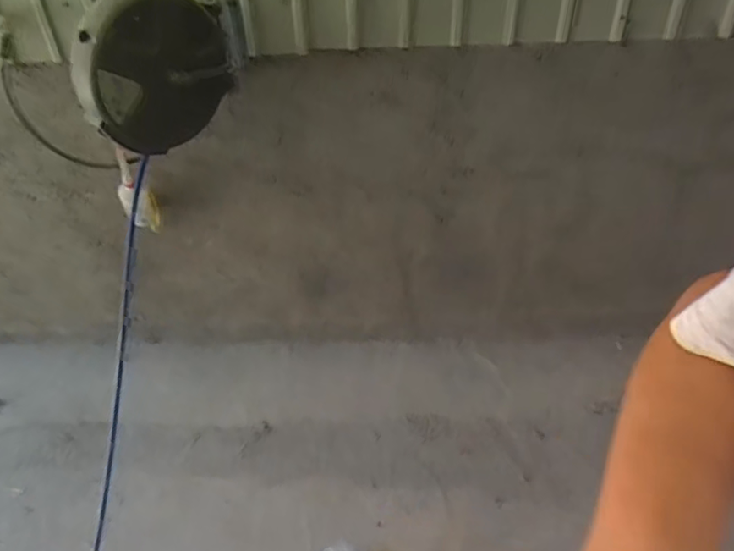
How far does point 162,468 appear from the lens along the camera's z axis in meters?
1.575

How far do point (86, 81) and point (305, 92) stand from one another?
473mm

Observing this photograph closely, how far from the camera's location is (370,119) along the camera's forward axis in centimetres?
139.9

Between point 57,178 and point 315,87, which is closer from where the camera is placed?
point 315,87

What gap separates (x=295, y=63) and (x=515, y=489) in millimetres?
1113

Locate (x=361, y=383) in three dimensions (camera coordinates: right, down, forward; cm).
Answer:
(-1.8, 33.7, 187.4)

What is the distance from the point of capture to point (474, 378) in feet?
6.021

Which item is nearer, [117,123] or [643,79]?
[117,123]

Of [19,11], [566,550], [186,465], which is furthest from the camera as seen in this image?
[186,465]

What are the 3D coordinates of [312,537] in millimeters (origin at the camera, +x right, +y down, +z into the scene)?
(-129, 616, 1416)

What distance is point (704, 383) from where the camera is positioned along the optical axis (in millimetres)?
352

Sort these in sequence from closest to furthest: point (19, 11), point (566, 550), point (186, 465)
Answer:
point (19, 11), point (566, 550), point (186, 465)

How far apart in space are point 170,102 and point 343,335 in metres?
0.939

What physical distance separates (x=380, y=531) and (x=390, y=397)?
20.63 inches

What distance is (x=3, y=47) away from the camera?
4.006 feet

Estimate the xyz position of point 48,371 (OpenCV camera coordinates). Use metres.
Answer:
(-0.965, 0.289, 1.801)

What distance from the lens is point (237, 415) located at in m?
1.693

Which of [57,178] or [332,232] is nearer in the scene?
[57,178]

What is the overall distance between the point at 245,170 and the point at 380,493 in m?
0.869

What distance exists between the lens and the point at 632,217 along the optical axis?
1.572 m

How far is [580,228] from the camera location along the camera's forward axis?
1.611 meters

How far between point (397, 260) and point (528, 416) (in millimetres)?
558

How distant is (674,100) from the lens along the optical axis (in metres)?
1.376
